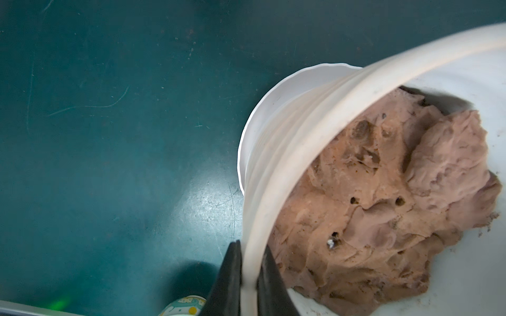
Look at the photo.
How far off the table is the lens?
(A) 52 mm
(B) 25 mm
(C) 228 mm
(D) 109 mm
(C)
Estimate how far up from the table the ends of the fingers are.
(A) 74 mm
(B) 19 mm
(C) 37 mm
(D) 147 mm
(D)
